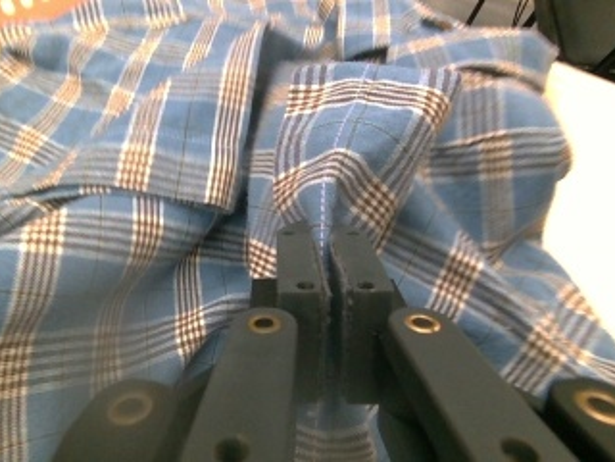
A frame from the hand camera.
Figure out whether the spot at (116, 441) or the spot at (594, 158) is nearer the camera.
the spot at (116, 441)
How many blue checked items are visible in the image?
Only one
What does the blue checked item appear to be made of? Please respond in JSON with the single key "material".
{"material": "fabric"}
What's the z-distance of the cloth seen at (354, 181) from the camera? No need to be exact. Say it as you would aloud.
one hundred eighteen millimetres
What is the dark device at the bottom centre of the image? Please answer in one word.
Gripper
